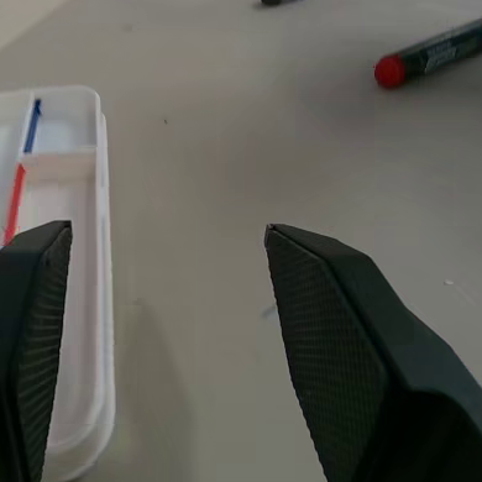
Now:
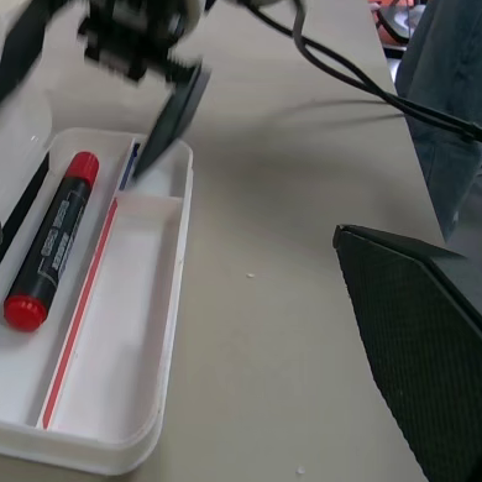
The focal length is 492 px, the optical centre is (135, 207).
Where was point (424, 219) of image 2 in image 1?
out of view
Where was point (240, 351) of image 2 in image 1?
hidden
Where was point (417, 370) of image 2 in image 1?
on the gripper
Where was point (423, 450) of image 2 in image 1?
on the gripper
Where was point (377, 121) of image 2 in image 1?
out of view
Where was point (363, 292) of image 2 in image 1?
on the gripper
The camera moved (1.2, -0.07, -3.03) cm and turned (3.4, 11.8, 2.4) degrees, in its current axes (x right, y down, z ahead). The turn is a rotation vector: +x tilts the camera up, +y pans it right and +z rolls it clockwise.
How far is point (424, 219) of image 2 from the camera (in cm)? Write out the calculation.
Match in image 1: out of view, so can't triangulate
Estimated depth ~ 30.2 cm
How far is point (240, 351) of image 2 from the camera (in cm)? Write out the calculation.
Match in image 1: hidden, so can't triangulate
Estimated depth ~ 21.7 cm
